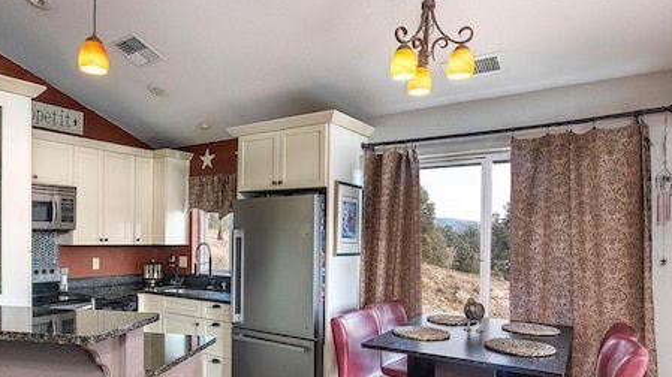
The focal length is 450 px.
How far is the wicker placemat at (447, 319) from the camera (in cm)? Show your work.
Edge pixels: (426, 317), (467, 321)
Actual span ~ 27.1 cm
Apparent span = sqrt((467 - 426)**2 + (321 - 317)**2) = 41 px
Distance = focal length * actual span / apparent span = 450 * 27.1 / 41 = 297.4 cm
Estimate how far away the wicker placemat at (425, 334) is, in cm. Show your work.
Edge pixels: (392, 331), (450, 335)
Actual span ~ 33.8 cm
Apparent span = sqrt((450 - 392)**2 + (335 - 331)**2) = 58 px
Distance = focal length * actual span / apparent span = 450 * 33.8 / 58 = 262.2 cm
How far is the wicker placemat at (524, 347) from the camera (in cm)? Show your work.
Edge pixels: (484, 343), (556, 352)
Actual span ~ 36.4 cm
Apparent span = sqrt((556 - 484)**2 + (352 - 343)**2) = 73 px
Distance = focal length * actual span / apparent span = 450 * 36.4 / 73 = 224.4 cm
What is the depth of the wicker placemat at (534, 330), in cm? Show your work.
Edge pixels: (501, 326), (560, 332)
Actual span ~ 35.3 cm
Apparent span = sqrt((560 - 501)**2 + (332 - 326)**2) = 59 px
Distance = focal length * actual span / apparent span = 450 * 35.3 / 59 = 269.2 cm
